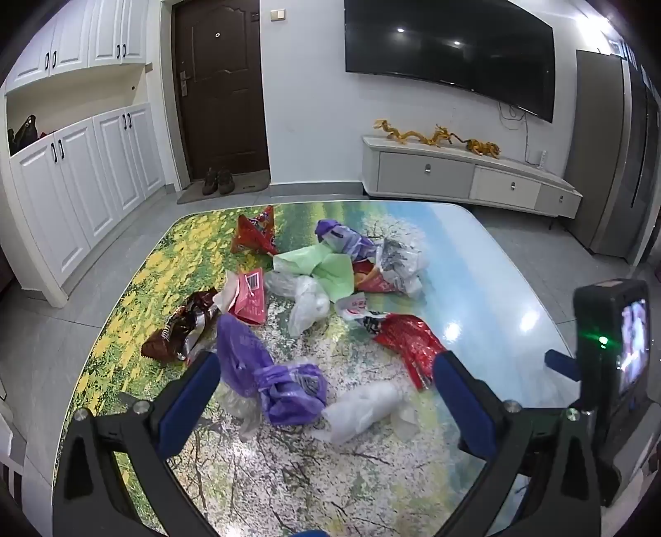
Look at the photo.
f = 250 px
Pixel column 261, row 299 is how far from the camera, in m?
0.259 m.
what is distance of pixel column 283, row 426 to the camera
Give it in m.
0.169 m.
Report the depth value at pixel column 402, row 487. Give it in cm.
12.7 cm.
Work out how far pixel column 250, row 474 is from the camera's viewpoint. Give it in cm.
13.7 cm.
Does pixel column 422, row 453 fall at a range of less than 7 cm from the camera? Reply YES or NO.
NO.
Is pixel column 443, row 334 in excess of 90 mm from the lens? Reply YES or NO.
YES.
